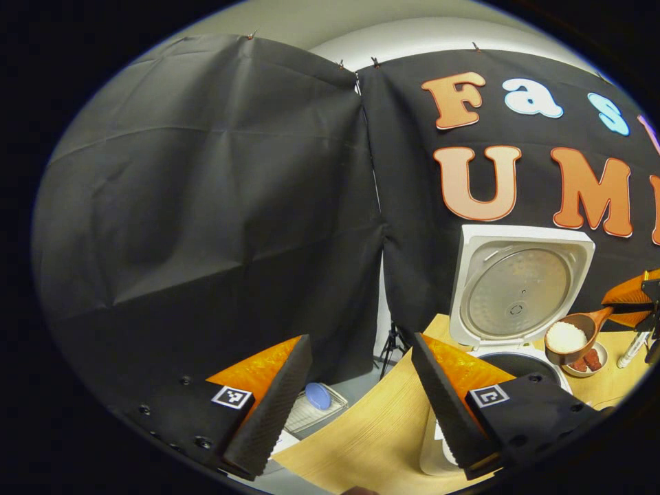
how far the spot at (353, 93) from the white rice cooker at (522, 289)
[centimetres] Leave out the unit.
122.0
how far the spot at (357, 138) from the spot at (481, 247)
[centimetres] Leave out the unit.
87.3
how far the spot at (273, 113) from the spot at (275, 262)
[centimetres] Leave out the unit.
54.7
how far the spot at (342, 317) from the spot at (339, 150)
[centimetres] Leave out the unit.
76.5
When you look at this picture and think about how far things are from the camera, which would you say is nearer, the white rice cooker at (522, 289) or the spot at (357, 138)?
white rice cooker at (522, 289)
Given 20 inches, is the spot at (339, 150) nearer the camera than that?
no
